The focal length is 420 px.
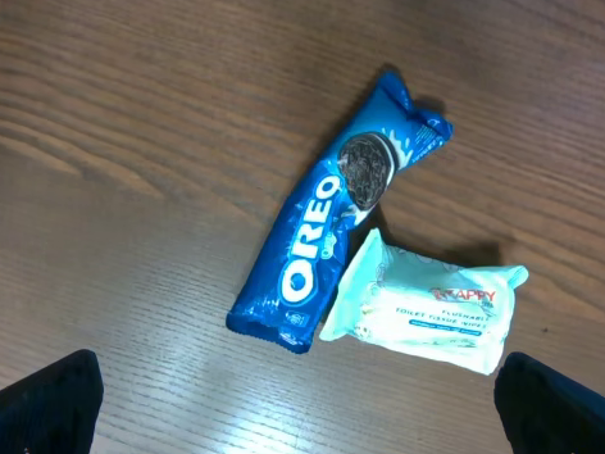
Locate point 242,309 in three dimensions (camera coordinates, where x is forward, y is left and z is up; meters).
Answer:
(0.278, 0.040, -0.055)

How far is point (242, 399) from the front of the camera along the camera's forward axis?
0.985 feet

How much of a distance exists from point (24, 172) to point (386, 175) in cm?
24.8

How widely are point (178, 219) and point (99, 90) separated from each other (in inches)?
4.11

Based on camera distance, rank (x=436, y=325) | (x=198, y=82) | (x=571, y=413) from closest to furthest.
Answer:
(x=571, y=413), (x=436, y=325), (x=198, y=82)

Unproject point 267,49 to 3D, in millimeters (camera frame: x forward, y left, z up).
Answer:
(286, 24, 122)

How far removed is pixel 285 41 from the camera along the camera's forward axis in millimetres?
286

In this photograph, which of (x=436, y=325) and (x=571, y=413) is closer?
(x=571, y=413)

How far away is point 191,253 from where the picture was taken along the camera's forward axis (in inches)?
11.52

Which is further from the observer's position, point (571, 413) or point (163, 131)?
point (163, 131)

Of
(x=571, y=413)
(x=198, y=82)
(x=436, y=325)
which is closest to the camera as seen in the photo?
(x=571, y=413)

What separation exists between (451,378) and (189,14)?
1.043ft

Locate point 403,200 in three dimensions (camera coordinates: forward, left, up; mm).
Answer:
(295, -71, 18)

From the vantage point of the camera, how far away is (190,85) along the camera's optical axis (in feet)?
0.938

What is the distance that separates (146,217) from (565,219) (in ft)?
0.978

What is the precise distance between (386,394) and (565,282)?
0.153m

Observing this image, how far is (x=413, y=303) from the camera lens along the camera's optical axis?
0.261 meters

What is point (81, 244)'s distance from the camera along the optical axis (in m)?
0.290

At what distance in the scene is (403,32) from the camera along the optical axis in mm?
288

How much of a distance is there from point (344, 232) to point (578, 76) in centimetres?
20.2

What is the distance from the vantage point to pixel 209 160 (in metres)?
0.289

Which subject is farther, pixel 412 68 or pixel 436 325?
pixel 412 68

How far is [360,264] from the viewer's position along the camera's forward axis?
0.880ft
